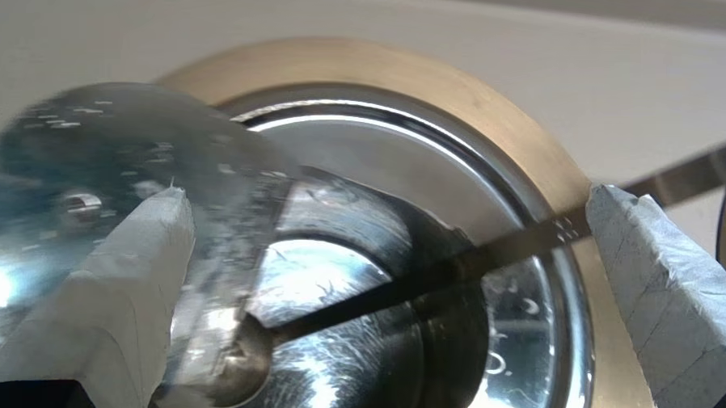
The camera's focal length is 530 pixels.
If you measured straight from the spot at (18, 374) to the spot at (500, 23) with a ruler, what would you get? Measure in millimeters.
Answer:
Around 330mm, point to point.
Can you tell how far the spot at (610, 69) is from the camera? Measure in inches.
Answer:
That's 13.4in.
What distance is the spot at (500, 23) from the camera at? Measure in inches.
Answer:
The camera is 13.4in from the spot at (500, 23).
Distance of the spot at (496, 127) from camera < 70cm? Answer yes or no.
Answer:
Yes.
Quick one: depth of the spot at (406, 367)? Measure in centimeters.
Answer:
It's 24.8cm away.
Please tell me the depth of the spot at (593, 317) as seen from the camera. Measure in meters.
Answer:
0.266m or so.
